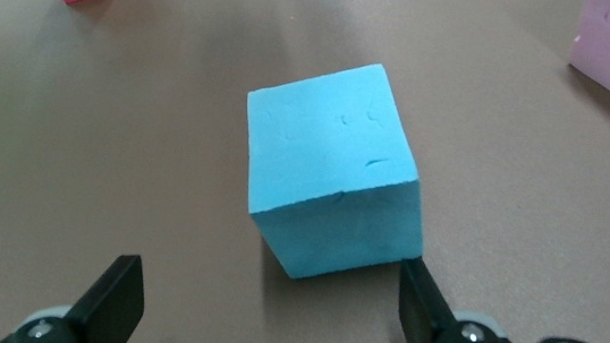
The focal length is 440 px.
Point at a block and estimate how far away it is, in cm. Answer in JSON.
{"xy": [332, 171], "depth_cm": 15.6}
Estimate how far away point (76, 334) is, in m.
0.111
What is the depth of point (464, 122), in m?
0.230
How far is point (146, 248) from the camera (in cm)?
22.3
